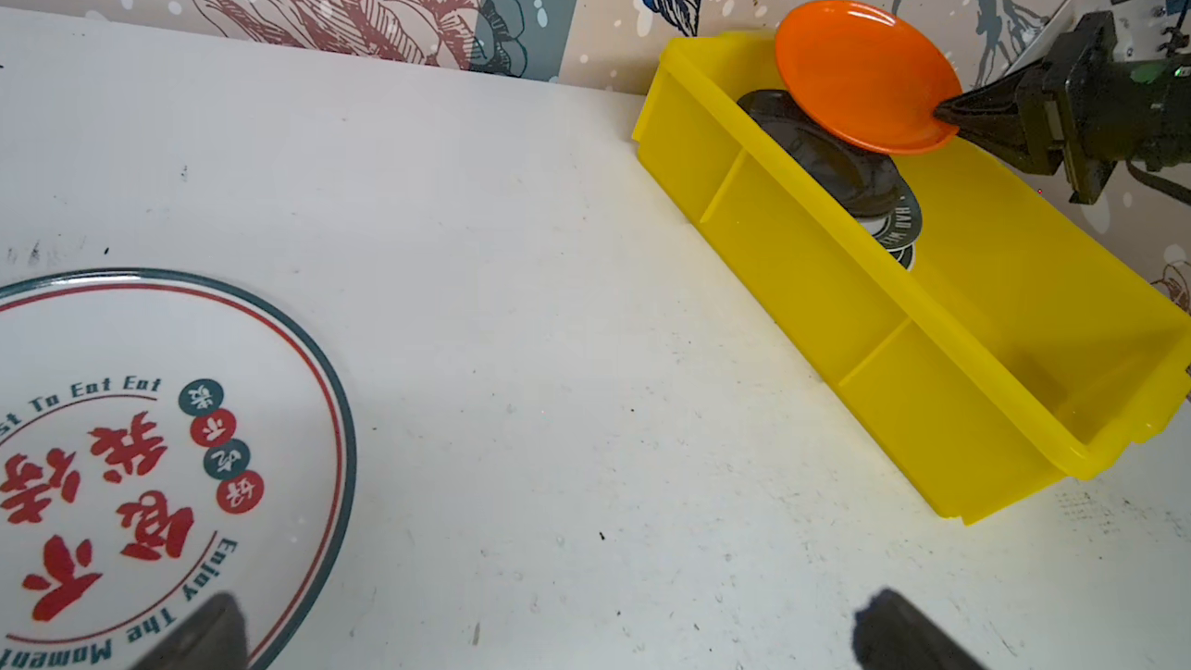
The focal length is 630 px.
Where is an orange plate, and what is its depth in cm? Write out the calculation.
Pixel: (871, 80)
Edges: (778, 30), (933, 111)
Apparent span = √((933 - 778)² + (111 - 30)²) = 175 px
Actual span ≈ 13.3 cm
Distance = focal length · actual span / apparent span = 630 · 13.3 / 175 = 47.9 cm
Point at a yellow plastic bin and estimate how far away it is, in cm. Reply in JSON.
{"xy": [988, 415], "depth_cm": 34.4}
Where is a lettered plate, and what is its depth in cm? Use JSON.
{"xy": [81, 457], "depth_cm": 26.0}
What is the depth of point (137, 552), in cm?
24.5
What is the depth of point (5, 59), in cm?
39.6
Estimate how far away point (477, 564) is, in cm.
28.5
